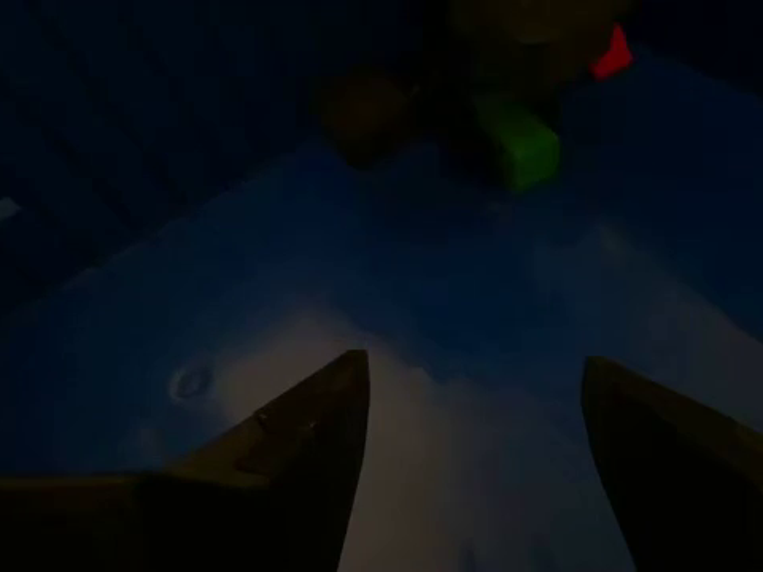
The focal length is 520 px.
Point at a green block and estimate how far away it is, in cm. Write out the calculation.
Position in the image: (526, 142)
Endpoints: (504, 97), (540, 182)
Size in the image = sqrt((540 - 504)^2 + (182 - 97)^2) = 92 px
Physical size: about 5.5 cm
Distance = focal length * physical size / size in the image = 520 * 5.5 / 92 = 31.1 cm
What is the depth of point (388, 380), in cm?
25.7
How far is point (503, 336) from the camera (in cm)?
26.2
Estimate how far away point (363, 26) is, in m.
0.326
